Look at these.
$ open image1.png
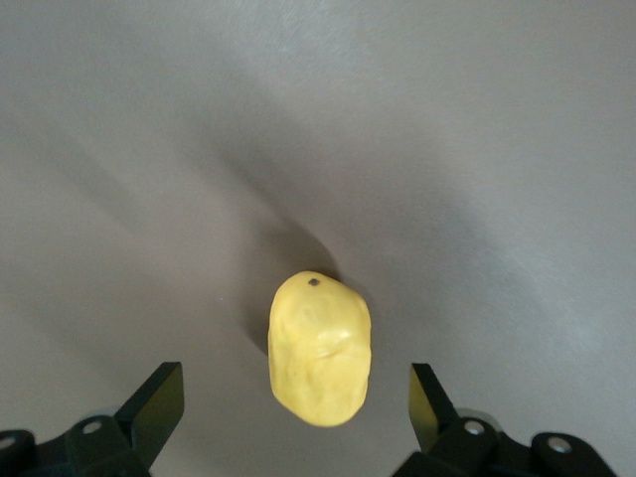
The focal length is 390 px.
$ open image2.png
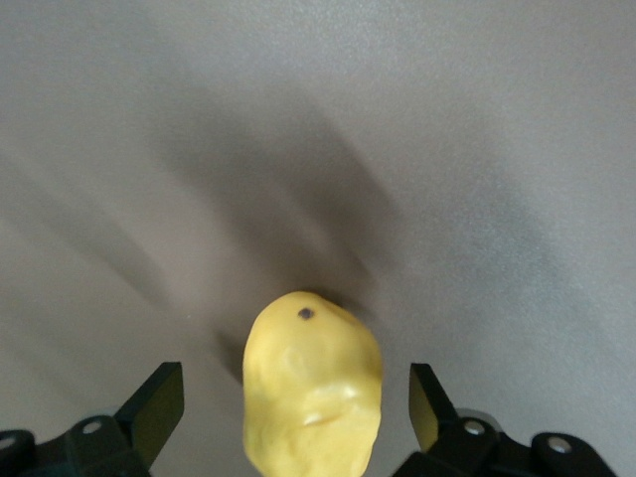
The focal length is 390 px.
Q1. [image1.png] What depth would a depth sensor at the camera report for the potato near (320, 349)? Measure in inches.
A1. 6.3

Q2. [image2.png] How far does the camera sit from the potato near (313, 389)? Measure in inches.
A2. 4.8

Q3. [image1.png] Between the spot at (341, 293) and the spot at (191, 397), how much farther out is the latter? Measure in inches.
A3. 3.1

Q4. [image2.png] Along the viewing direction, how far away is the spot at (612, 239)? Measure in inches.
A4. 5.5

